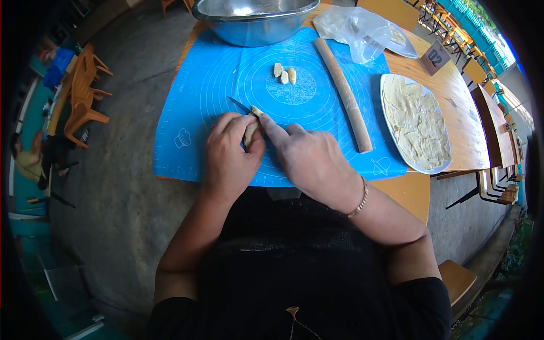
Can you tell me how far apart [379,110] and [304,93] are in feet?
0.523

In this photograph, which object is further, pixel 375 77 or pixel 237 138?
pixel 375 77

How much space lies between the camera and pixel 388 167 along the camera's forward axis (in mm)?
273

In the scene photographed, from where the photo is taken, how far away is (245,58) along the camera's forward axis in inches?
11.87

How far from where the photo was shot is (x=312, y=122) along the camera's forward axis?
0.283 m

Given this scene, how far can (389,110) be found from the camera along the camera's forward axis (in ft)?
0.911

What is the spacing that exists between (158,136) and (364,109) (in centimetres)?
40.3

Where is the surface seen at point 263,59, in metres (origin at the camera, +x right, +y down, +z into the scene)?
(-0.020, -0.233, 0.301)

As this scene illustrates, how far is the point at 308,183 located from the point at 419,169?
0.252 m

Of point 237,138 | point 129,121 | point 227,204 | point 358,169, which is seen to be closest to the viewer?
point 237,138

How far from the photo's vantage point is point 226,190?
0.738 feet

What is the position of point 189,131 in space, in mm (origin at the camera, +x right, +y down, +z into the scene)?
(-148, -75, 280)

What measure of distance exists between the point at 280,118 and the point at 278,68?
10.2 centimetres

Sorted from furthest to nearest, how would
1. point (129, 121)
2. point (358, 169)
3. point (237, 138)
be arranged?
1. point (129, 121)
2. point (358, 169)
3. point (237, 138)

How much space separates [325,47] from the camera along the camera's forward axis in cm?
28.3

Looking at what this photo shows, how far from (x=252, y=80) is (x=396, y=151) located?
1.018ft

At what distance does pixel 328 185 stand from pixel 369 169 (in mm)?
130

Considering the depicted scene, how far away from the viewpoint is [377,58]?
313mm

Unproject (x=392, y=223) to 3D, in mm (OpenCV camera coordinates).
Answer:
(177, 74, 208)

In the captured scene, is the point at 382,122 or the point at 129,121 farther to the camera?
the point at 129,121

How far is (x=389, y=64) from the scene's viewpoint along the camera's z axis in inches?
12.03

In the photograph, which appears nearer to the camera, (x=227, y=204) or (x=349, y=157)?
(x=227, y=204)

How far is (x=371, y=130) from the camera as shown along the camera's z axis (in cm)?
28.5
